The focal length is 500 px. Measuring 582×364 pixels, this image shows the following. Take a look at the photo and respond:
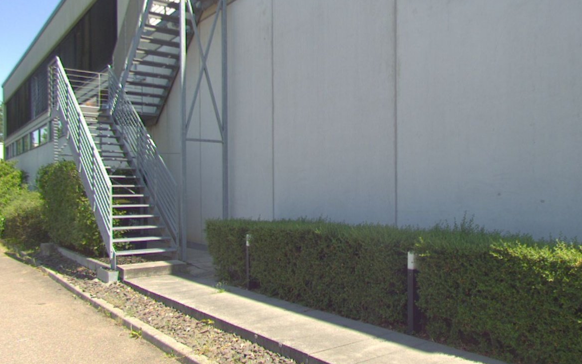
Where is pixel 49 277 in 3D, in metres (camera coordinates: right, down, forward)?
(-4.46, 1.73, 9.70)

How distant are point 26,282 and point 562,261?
925 cm

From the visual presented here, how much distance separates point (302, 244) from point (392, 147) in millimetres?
1661

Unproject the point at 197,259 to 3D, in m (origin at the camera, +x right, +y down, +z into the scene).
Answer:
(-1.78, 1.46, 9.77)

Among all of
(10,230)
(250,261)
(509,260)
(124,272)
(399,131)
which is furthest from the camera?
(10,230)

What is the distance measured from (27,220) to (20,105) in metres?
23.4

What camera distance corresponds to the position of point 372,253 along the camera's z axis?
4.64 metres

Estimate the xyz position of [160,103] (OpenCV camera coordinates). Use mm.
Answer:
(-3179, -1873, 12650)

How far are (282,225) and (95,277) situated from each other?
370 centimetres

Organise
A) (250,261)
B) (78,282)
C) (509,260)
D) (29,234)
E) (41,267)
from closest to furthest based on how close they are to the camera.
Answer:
(509,260)
(250,261)
(78,282)
(41,267)
(29,234)

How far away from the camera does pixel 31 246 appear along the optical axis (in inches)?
517

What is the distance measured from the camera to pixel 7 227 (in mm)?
16196

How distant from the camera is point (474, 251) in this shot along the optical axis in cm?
380

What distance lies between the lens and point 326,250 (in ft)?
17.2

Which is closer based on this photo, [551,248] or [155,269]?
[551,248]

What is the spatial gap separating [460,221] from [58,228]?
903 cm

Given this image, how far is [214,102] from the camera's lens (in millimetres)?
10307

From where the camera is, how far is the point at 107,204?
328 inches

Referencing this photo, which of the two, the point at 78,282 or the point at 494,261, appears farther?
the point at 78,282

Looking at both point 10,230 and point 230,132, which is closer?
point 230,132

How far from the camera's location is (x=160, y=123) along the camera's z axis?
1276 centimetres

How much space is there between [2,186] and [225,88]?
1373 cm

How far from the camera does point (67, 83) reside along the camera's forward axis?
35.3ft
